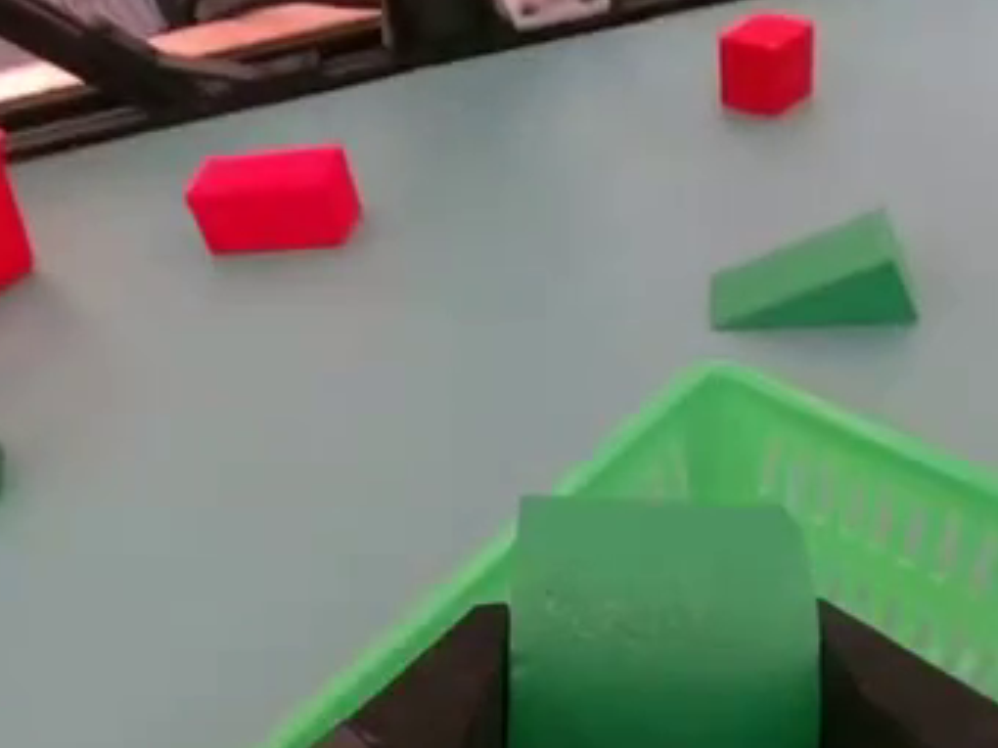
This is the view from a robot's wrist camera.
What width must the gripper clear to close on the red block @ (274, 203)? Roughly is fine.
Around 4 centimeters across.

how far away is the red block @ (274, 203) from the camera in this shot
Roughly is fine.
The depth is 36 centimeters.

